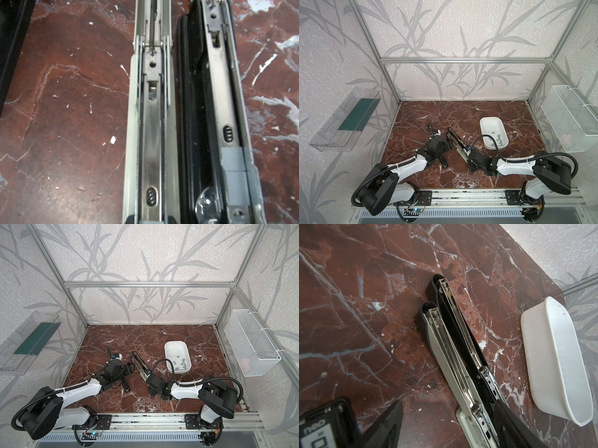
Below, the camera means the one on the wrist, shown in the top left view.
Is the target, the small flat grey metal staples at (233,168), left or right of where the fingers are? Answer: Right.
